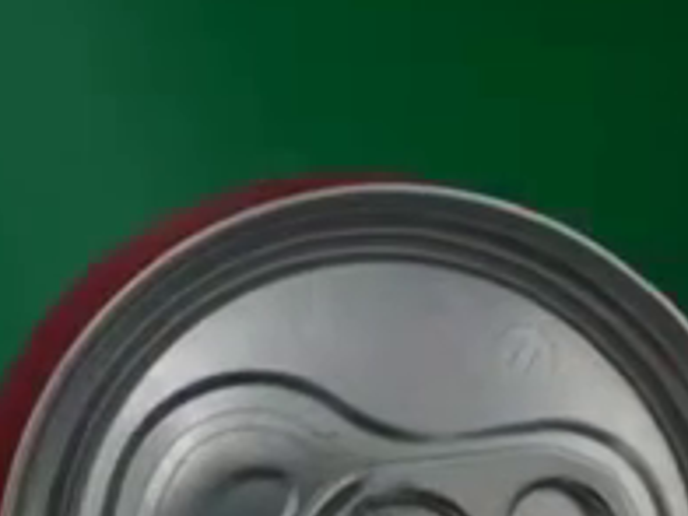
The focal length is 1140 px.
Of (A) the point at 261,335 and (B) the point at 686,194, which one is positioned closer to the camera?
(A) the point at 261,335

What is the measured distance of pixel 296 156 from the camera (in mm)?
315

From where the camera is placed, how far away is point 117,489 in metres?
0.079

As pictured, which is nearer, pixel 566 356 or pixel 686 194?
pixel 566 356

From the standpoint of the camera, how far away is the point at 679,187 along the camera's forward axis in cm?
31.7

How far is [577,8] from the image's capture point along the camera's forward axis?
1.105 feet

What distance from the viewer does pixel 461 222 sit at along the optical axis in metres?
0.089

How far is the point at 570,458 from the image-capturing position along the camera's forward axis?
8.4 centimetres

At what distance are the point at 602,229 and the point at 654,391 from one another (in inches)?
9.01

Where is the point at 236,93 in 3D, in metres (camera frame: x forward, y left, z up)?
(0.323, 0.031, 0.047)

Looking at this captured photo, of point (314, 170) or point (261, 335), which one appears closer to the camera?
point (261, 335)

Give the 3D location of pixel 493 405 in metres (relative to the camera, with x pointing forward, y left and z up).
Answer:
(0.085, -0.011, -0.011)

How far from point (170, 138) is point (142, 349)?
241 mm

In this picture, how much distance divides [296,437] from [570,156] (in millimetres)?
248

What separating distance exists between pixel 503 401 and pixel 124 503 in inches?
1.12

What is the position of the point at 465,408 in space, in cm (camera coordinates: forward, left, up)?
(8.4, -0.9, -1.1)

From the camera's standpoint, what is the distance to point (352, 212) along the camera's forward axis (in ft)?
0.287

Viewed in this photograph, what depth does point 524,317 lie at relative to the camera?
0.286 feet

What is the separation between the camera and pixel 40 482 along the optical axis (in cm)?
7.7
